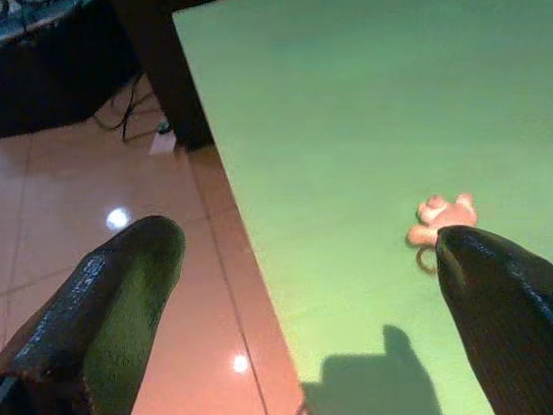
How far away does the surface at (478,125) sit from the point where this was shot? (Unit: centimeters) 34.8 cm
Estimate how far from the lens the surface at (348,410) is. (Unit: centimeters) 22.3 cm
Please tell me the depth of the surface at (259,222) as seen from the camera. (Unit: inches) 12.3 in
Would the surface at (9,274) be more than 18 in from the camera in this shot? yep
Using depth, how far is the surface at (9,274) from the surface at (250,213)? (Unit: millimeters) 904 mm
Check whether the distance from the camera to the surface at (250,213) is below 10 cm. nope
